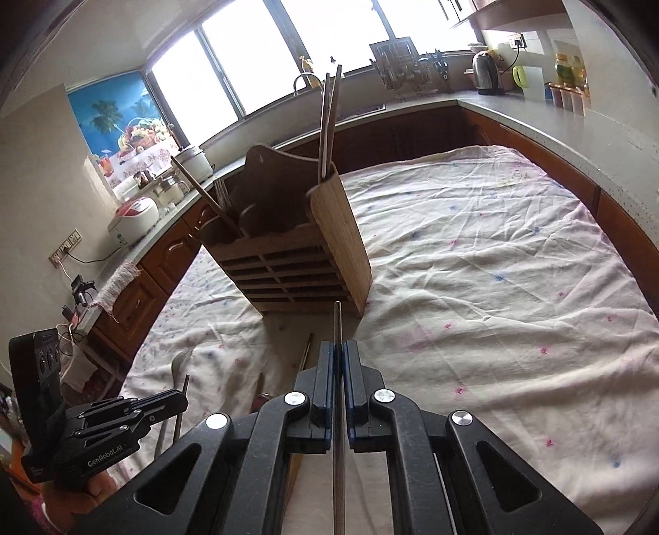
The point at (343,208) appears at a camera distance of 22.8 cm.
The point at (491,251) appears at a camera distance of 24.9 cm.
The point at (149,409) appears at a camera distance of 14.2 cm.
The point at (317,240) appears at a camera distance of 20.1 cm.
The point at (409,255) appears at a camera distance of 29.8 cm.
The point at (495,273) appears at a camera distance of 22.8 cm.
